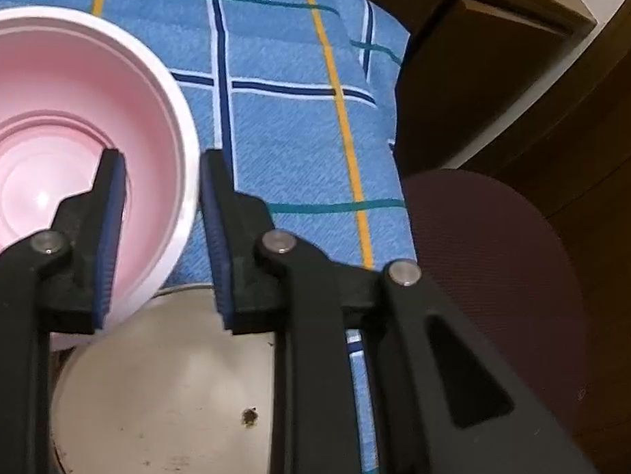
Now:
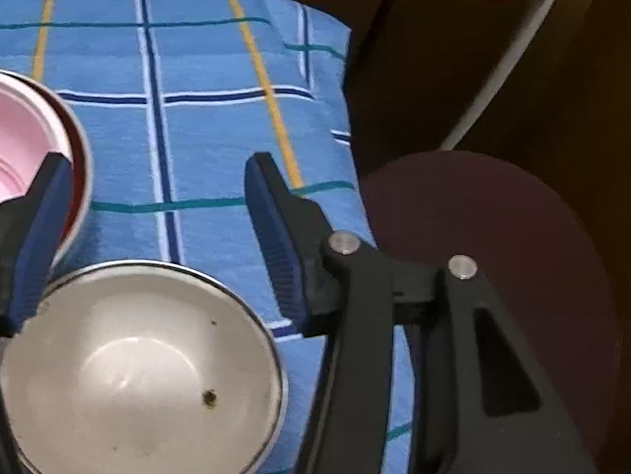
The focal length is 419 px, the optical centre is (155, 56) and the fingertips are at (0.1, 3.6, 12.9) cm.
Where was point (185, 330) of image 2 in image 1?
[238, 346]
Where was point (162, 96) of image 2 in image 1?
[229, 79]
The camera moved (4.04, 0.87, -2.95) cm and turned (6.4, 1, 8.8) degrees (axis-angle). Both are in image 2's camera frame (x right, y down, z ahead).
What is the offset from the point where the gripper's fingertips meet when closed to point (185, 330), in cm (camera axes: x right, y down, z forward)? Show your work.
In image 1: (238, 346)
Lens distortion: too large to triangulate
Depth by eye ≈ 16.4 cm
Right of the camera ≈ 1.4 cm
Down from the camera ≈ 12.7 cm
Offset = (right, down, depth) - fingertips = (1.4, 12.7, 16.4) - (0.1, 3.6, 12.9) = (1.3, 9.1, 3.5) cm
Between the fingers? no
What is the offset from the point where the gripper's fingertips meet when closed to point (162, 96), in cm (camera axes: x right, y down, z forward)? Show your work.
In image 1: (229, 79)
Lens distortion: small
Without the rotation = (229, 79) rotated by (-6.4, -1, -8.8) degrees = (229, 115)
Parallax in x = 229 - 162 = 67 px
Pixels from centre = 229 - 155 = 74 px
Depth = (focal length * move right - pixels from centre * move ahead) / parallax = (419 * 4.04 - 74 * (-2.95)) / 67 = (1692.76 - (-218.3)) / 67 = 1911.06 / 67 = 28.5 cm
Right of the camera = (x - centre x) * depth / focal length = (162 - 155) * 28.5 / 419 = 0.5 cm
Down from the camera = (y - centre y) * depth / focal length = (96 - 56) * 28.5 / 419 = 2.7 cm
Offset = (right, down, depth) - fingertips = (0.5, 2.7, 28.5) - (0.1, 3.6, 12.9) = (0.4, -0.9, 15.6) cm
Between the fingers? no
